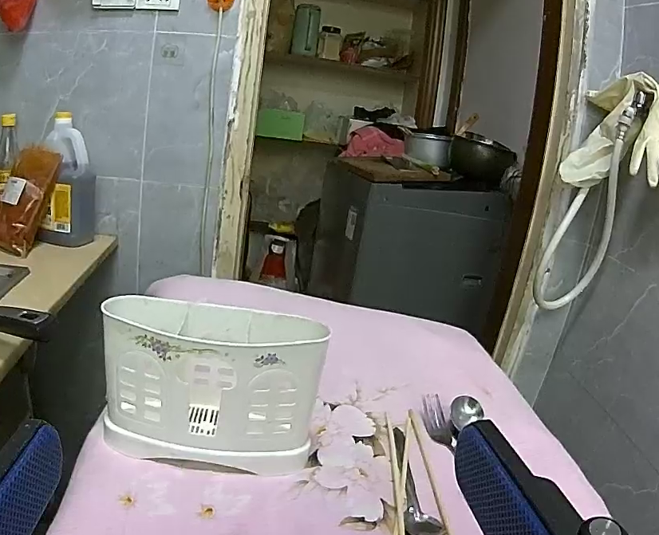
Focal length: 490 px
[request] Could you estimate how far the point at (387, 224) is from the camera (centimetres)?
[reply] 138.0 centimetres.
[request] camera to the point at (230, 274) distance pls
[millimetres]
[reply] About 1007 millimetres.
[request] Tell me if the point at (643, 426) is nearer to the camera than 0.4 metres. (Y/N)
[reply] N
